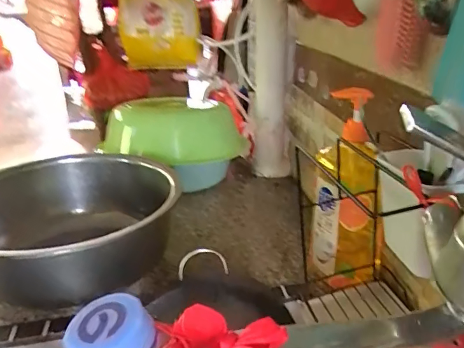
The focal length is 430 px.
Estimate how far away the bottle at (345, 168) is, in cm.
61.7
